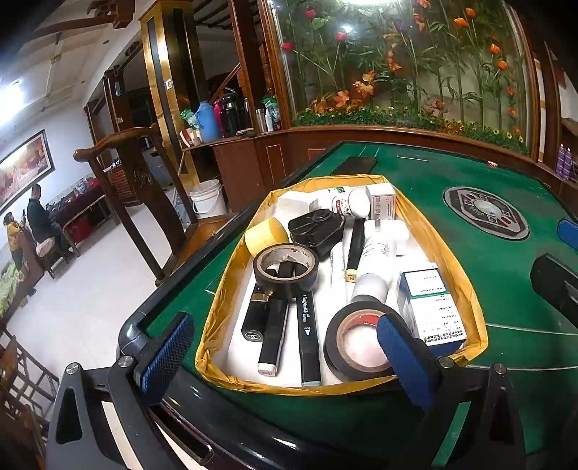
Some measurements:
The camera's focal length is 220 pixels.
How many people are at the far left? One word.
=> Two
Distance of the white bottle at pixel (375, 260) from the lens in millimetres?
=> 177 mm
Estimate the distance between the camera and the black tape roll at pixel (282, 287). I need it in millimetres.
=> 176 mm
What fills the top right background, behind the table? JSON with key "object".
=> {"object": "glass panel with flowers and green plants"}
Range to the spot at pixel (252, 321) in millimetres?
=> 168 mm
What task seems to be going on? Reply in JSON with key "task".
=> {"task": "handling or sorting small items in a tray"}
